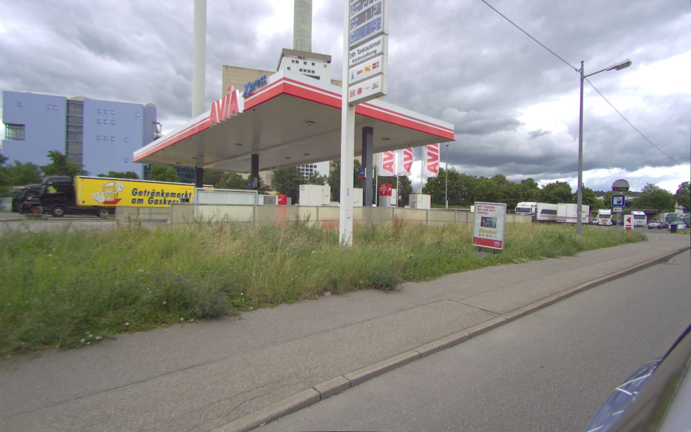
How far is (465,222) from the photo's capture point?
16080 mm

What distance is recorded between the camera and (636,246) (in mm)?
16629

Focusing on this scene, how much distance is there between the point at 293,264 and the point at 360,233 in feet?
17.0

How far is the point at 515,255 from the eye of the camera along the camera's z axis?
10349 millimetres

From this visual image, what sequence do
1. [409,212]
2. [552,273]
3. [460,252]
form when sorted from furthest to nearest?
1. [409,212]
2. [460,252]
3. [552,273]

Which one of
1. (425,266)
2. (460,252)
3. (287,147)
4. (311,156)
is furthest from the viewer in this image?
(311,156)

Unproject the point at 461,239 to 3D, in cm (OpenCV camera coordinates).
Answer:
(366, 82, 1086)

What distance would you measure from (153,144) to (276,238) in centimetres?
2156

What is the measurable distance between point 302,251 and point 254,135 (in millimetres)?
12878

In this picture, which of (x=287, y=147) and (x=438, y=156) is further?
(x=438, y=156)

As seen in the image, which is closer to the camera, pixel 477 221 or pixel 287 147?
pixel 477 221

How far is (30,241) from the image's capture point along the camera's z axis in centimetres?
646

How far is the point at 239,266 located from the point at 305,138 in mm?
14109

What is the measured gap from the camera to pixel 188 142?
839 inches

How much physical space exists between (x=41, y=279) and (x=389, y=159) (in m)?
36.6

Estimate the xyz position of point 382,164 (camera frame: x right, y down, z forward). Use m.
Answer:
(4.56, -4.95, 39.10)

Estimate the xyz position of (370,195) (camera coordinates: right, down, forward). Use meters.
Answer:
(1.28, -0.68, 15.65)

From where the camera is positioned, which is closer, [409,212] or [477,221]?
[477,221]

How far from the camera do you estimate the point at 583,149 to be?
16.0 m

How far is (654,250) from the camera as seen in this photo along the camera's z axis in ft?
51.2

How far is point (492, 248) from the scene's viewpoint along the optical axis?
10976 millimetres

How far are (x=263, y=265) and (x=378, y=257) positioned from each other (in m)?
2.31

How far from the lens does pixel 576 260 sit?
1083 cm
